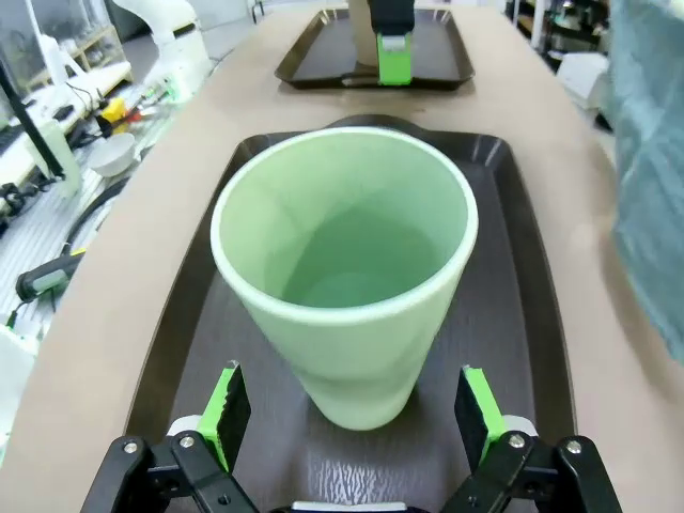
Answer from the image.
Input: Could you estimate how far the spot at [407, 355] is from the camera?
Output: The camera is 0.131 m from the spot at [407, 355].
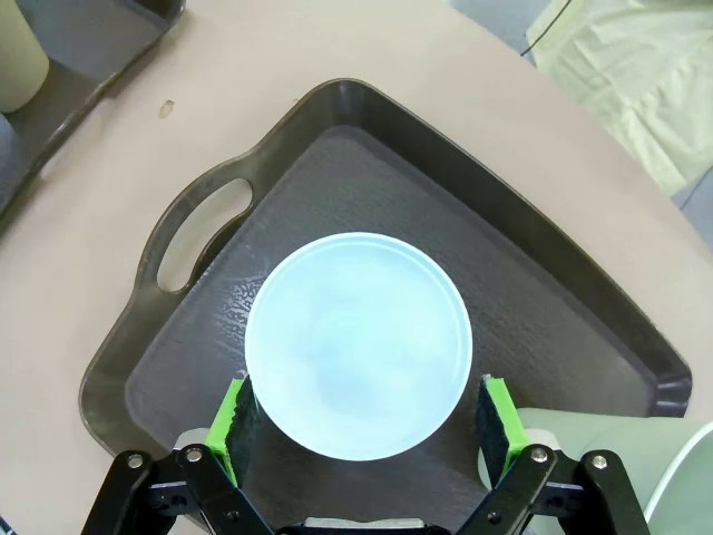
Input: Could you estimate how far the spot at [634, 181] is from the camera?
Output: The camera is 0.291 m from the spot at [634, 181].
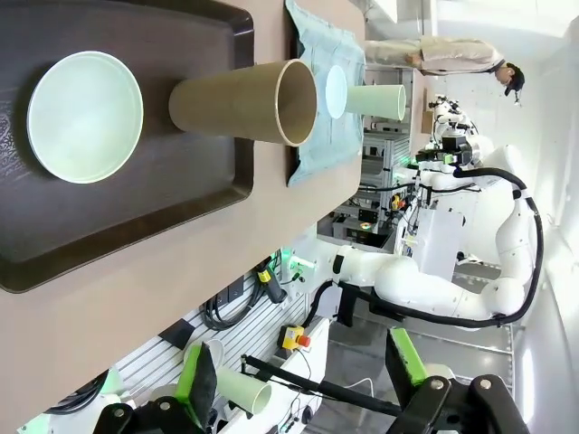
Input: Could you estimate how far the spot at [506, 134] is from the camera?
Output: The camera is 3.682 m from the spot at [506, 134].
